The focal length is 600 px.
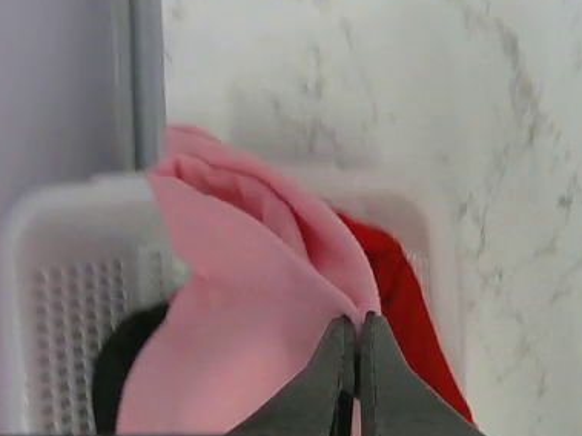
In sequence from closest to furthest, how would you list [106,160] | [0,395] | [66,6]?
[0,395] → [66,6] → [106,160]

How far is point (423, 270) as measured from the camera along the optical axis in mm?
341

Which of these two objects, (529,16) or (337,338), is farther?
(529,16)

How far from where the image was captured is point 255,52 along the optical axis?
1.480ft

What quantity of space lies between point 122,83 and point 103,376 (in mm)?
227

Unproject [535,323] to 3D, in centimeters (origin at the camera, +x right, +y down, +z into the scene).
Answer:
(17.7, 7.6, 41.7)

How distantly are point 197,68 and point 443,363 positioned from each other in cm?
28.0

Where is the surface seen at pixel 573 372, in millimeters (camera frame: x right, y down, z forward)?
(206, 113, 413)

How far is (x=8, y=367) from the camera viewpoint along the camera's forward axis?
0.361 metres

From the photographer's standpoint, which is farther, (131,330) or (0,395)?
(131,330)

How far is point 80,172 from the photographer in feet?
1.483

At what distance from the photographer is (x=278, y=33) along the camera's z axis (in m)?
0.448

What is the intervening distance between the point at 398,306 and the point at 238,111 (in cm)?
19.7

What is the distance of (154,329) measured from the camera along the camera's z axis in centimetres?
41.9

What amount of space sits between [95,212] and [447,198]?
9.24 inches

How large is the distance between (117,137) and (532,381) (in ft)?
1.202

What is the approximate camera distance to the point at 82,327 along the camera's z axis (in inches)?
16.34

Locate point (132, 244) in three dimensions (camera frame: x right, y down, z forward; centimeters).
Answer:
(-11.4, 2.0, 45.3)

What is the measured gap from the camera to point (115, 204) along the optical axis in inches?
14.52

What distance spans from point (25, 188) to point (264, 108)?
0.167m

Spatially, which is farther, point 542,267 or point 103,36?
point 103,36

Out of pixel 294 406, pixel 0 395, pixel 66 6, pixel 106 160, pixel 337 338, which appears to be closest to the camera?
pixel 294 406

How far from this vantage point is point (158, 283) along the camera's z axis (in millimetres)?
463
